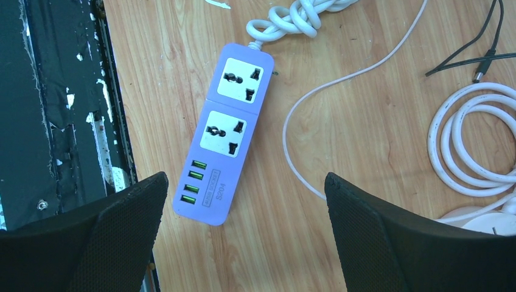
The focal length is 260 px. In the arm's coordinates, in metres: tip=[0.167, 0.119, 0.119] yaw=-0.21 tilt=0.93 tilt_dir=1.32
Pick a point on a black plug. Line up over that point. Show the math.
Black plug: at (482, 68)
Where the gripper would land: (243, 173)
Error right in the image ≈ 0.242 m
Error up in the image ≈ 0.106 m
Image right, in the arm's axes = (cos(yaw), sin(yaw)) = (cos(-0.21), sin(-0.21)) = (0.978, -0.208)
Image up, in the arm's axes = (-sin(yaw), cos(yaw)) = (0.208, 0.978)
Move = error right · image right + error up · image up = 0.242 · (0.978, -0.208) + 0.106 · (0.208, 0.978) = (0.259, 0.053) m
Goal = tip + move = (0.167, 0.119) + (0.259, 0.053) = (0.426, 0.172) m
Distance to move = √(0.259² + 0.053²) = 0.264 m
Lined up before the move (within 0.02 m)? 0.264 ≥ 0.02, so no
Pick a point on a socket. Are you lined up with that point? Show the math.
Socket: at (230, 112)
Where the gripper would land: (243, 173)
Error right in the image ≈ -0.012 m
Error up in the image ≈ 0.053 m
Image right, in the arm's axes = (cos(yaw), sin(yaw)) = (cos(-0.21), sin(-0.21)) = (0.978, -0.208)
Image up, in the arm's axes = (-sin(yaw), cos(yaw)) = (0.208, 0.978)
Move = error right · image right + error up · image up = -0.012 · (0.978, -0.208) + 0.053 · (0.208, 0.978) = (-0.001, 0.054) m
Goal = tip + move = (0.167, 0.119) + (-0.001, 0.054) = (0.166, 0.173) m
Distance to move = √((-0.001)² + 0.054²) = 0.054 m
Lined up (within 0.02 m)? 0.054 ≥ 0.02, so no
